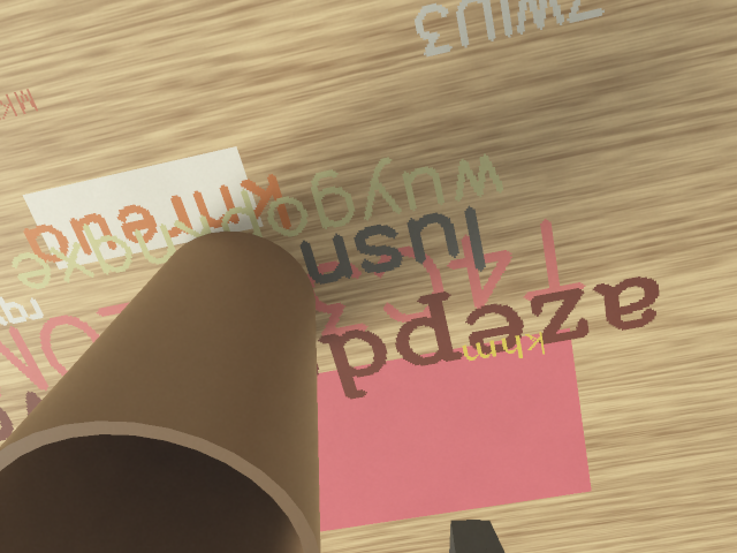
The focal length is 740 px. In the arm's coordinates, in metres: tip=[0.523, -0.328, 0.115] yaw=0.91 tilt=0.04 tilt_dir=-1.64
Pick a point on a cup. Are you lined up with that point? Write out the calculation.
Cup: at (190, 386)
Where the gripper would land: (281, 128)
Error right in the image ≈ -0.008 m
Error up in the image ≈ -0.024 m
Image right, in the arm's axes = (cos(yaw), sin(yaw)) = (cos(0.91), sin(0.91)) = (0.614, 0.790)
Image up, in the arm's axes = (-sin(yaw), cos(yaw)) = (-0.790, 0.614)
Move = error right · image right + error up · image up = -0.008 · (0.614, 0.790) + (-0.024) · (-0.790, 0.614) = (0.014, -0.021) m
Target = tip + move = (0.523, -0.328) + (0.014, -0.021) = (0.537, -0.349) m
Distance to move = √(0.014² + (-0.021)²) = 0.025 m
Lined up (within 0.02 m)? 0.025 ≥ 0.02, so no
